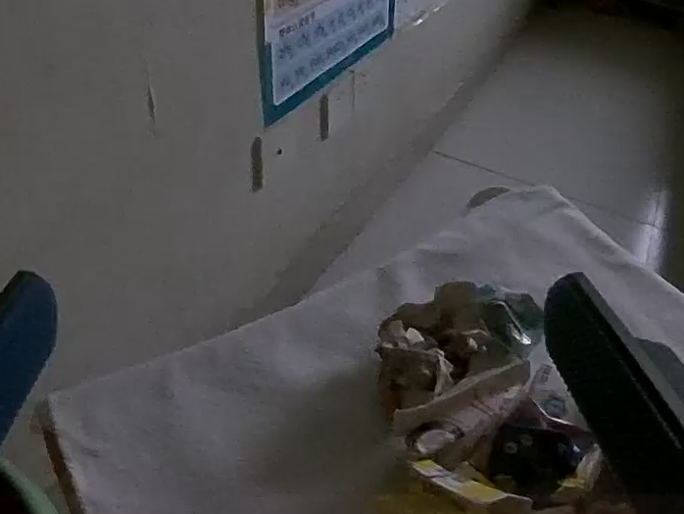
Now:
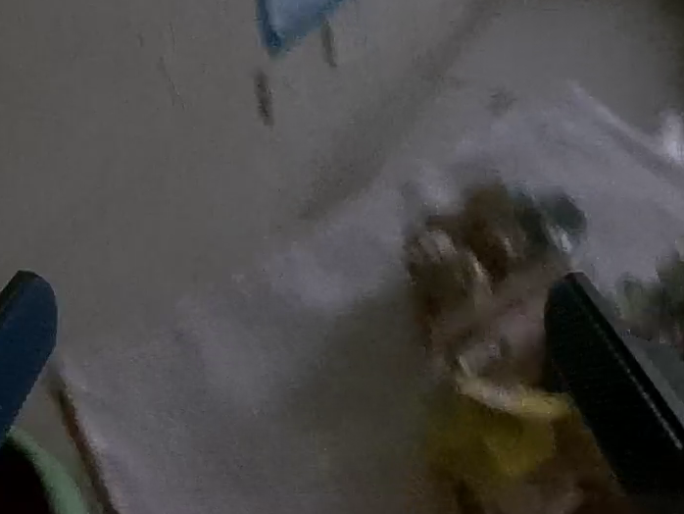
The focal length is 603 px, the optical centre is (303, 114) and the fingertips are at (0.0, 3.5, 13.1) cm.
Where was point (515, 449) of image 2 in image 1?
out of view
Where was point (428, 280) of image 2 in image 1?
[395, 364]
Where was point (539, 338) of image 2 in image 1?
[490, 426]
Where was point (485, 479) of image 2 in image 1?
out of view
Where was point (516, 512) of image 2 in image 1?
out of view
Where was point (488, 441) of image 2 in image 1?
out of view
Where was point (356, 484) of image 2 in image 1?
out of view
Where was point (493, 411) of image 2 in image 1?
[440, 490]
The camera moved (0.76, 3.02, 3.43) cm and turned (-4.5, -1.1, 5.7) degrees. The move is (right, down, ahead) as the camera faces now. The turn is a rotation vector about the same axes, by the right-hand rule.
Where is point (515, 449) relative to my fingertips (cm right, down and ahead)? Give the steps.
Match in image 1: out of view, so can't triangulate
Estimated depth ≈ 22.9 cm
Right of the camera ≈ 9.5 cm
Down from the camera ≈ 15.0 cm
From the fingertips = (right, down, depth) − fingertips = (9.5, 15.0, 22.9) − (0.0, 3.5, 13.1) = (9.5, 11.5, 9.8) cm
If I closed now, would that point be between the fingertips? no
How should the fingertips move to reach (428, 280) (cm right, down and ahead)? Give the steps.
Match in image 1: (395, 364)
Lens distortion: too large to triangulate
Estimated depth ≈ 36.0 cm
Right of the camera ≈ 7.8 cm
Down from the camera ≈ 10.3 cm
From the fingertips = (right, down, depth) − fingertips = (7.8, 10.3, 36.0) − (0.0, 3.5, 13.1) = (7.8, 6.8, 22.9) cm
If I closed now, would that point be between the fingertips? no
